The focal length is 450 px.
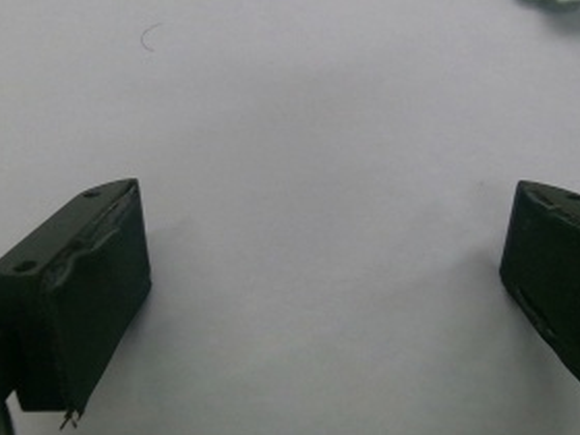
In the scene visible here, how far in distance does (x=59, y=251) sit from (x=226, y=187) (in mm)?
52

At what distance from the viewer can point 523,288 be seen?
8.3 centimetres

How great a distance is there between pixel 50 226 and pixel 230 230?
0.043 meters

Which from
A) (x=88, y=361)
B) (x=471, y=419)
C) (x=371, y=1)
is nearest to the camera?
(x=88, y=361)

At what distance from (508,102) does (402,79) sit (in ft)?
0.095

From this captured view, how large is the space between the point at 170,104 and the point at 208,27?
0.096 ft

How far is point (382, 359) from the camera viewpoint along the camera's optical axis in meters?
0.093

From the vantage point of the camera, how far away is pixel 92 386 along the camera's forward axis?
0.230 ft

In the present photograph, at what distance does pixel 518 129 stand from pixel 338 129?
0.047m

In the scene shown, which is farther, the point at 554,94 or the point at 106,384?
the point at 554,94

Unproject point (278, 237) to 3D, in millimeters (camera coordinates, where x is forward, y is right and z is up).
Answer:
(105, -3, -5)

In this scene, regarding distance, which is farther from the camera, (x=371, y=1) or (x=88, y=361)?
(x=371, y=1)

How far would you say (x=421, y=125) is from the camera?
117mm

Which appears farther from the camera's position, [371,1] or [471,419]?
[371,1]

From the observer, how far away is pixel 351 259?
0.102 metres

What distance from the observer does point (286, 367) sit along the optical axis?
0.093 m

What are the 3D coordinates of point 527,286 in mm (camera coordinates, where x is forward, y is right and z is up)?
(81, 44, -13)

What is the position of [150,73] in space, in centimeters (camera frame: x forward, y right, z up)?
(12.6, -3.9, 4.0)

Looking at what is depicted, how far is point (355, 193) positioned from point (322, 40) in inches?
2.00

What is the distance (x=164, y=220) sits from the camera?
10.7 cm

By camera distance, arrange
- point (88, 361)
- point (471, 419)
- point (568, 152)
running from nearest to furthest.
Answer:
1. point (88, 361)
2. point (471, 419)
3. point (568, 152)

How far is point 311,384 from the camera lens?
9.2 centimetres

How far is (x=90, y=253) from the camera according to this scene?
0.069 meters
